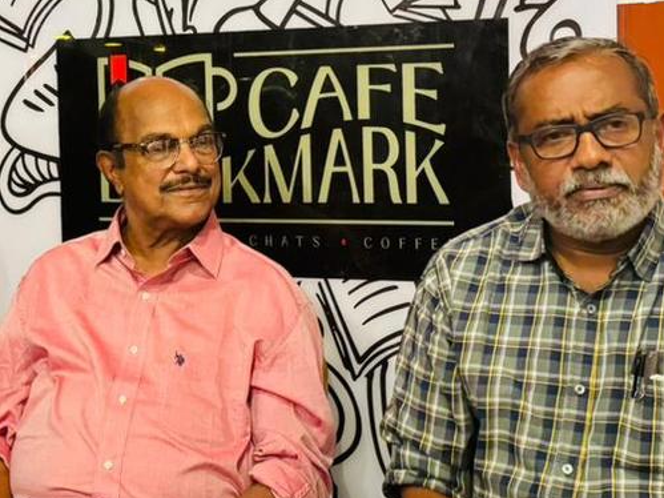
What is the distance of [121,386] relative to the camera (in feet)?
6.42

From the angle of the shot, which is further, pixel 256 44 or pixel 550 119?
pixel 256 44

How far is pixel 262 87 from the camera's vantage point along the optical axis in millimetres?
2209

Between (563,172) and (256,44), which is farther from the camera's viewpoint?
(256,44)

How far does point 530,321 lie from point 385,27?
27.9 inches

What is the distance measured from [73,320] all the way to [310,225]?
0.52m

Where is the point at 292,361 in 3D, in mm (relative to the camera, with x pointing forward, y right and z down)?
(1937, -73, 193)

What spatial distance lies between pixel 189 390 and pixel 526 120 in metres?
0.74

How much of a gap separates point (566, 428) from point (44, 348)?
0.93m

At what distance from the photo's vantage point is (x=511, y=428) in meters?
1.73

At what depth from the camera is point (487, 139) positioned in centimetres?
213

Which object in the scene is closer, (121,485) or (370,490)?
(121,485)

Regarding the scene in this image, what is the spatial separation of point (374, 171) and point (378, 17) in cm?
30

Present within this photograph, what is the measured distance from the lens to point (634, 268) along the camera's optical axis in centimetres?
168

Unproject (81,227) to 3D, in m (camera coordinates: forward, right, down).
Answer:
(2.32, -0.54, -0.05)

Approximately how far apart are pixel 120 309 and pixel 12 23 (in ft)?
2.40

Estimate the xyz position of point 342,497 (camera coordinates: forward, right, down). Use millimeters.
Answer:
(2297, 14, 496)

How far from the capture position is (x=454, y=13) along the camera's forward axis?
2.11 metres

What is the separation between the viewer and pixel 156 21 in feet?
7.33

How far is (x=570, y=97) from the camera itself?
166 cm

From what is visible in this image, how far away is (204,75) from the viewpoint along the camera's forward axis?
2228 mm
